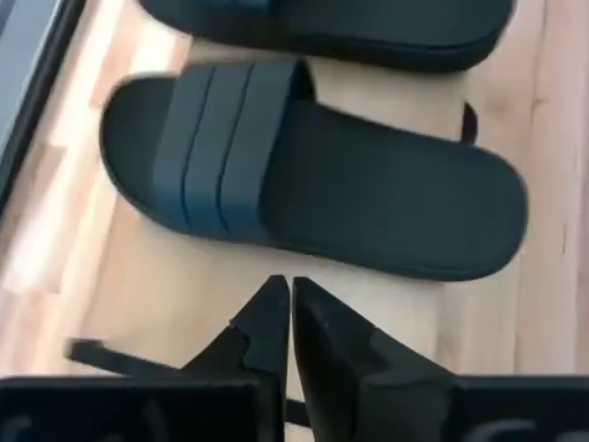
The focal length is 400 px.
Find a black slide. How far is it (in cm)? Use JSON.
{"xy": [245, 165], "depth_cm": 21.0}
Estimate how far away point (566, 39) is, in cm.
39.8
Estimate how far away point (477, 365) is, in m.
0.34
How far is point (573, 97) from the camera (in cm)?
38.4
